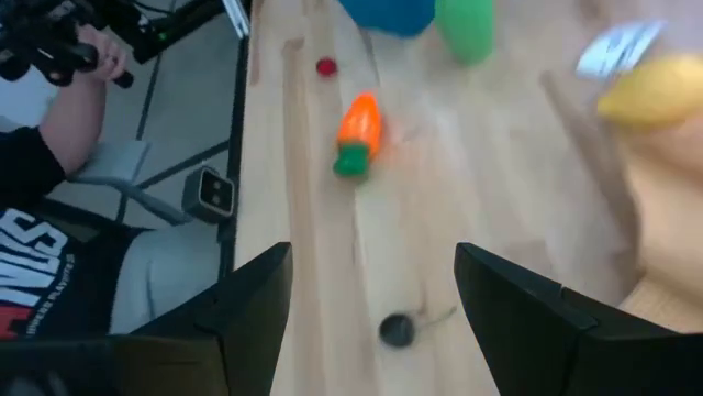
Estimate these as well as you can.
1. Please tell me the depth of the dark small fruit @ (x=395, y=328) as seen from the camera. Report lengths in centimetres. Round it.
Somewhere near 25 centimetres.
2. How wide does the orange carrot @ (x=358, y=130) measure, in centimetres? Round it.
4 centimetres, roughly.
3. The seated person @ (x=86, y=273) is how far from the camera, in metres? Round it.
I'd say 0.67 metres.
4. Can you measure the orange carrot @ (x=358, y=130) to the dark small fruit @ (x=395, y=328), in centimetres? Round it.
Somewhere around 17 centimetres.
